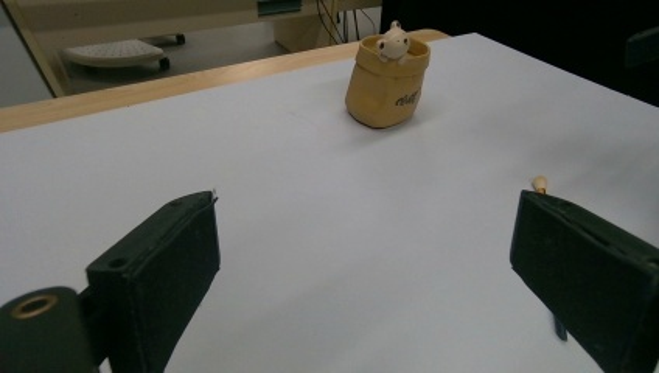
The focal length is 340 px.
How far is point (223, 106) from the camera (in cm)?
38.0
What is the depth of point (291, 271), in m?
0.231
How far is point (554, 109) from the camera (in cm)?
43.0
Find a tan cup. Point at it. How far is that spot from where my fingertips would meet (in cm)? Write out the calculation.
Where the fingertips would meet: at (358, 208), depth ≈ 11.4 cm
Tan cup: at (383, 95), depth ≈ 34.1 cm
Forward = object depth − fingertip depth = 34.1 − 11.4 = 22.7 cm
Right of the fingertips ≈ 4.4 cm
Down from the fingertips ≈ -9.9 cm
Total distance = √(forward² + right² + down²) = √(22.7² + 4.4² + (-9.9)²) = 25.2 cm
